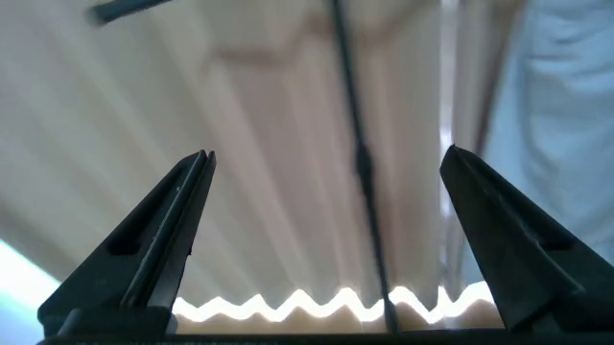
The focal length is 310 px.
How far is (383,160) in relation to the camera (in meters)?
0.788

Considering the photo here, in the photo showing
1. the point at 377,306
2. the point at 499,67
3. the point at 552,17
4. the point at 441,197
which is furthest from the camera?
the point at 377,306

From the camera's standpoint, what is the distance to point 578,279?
0.093m

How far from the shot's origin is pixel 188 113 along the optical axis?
2.342 ft

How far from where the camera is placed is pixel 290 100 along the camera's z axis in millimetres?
683

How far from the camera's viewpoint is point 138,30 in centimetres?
59.1

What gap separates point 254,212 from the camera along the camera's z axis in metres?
0.958

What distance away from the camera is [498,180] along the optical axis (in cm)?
13.8

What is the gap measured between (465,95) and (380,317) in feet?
2.836

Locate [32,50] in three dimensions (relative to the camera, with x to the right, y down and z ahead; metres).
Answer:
(-0.539, -0.243, 0.645)

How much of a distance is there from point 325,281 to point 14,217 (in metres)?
1.066

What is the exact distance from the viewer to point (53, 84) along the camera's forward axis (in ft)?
2.269

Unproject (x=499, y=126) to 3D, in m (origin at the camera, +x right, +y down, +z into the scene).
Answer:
(0.375, -0.086, 0.604)

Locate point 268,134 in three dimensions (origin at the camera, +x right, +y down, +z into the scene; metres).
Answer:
(-0.074, -0.081, 0.699)

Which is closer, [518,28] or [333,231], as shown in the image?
[518,28]

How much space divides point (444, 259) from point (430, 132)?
1.544 ft

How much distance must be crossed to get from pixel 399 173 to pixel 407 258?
1.219ft

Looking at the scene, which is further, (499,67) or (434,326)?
(434,326)

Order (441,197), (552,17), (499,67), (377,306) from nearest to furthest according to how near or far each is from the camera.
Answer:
(552,17) → (499,67) → (441,197) → (377,306)

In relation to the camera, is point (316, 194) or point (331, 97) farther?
point (316, 194)

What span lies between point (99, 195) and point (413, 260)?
97.1 centimetres

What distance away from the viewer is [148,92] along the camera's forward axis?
670 mm

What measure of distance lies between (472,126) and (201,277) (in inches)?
40.19
